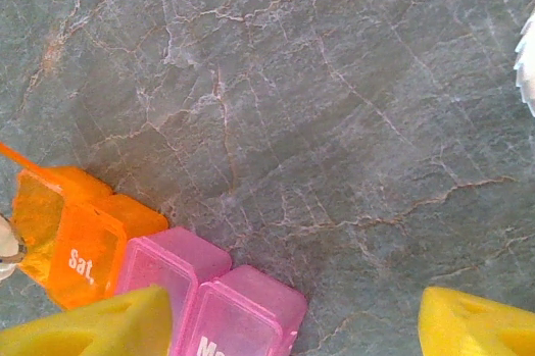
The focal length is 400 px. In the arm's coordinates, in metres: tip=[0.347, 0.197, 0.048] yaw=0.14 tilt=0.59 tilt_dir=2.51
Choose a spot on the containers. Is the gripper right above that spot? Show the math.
Containers: pixel (234, 338)
Going straight down, the gripper lands at: (338, 268)
Error right in the picture ≈ -0.022 m
Error up in the picture ≈ -0.016 m
Picture right, in the arm's axes = (cos(yaw), sin(yaw)) = (cos(0.14), sin(0.14)) = (0.990, 0.140)
Picture up, in the arm's axes = (-sin(yaw), cos(yaw)) = (-0.140, 0.990)
Move = error right × picture right + error up × picture up = -0.022 × (0.990, 0.140) + (-0.016) × (-0.140, 0.990) = (-0.020, -0.019) m
New position = tip + move = (0.347, 0.197) + (-0.020, -0.019) = (0.327, 0.178) m
Length of the move = √((-0.020)² + (-0.019)²) = 0.028 m
Lined up (within 0.02 m)? 0.028 ≥ 0.02, so no
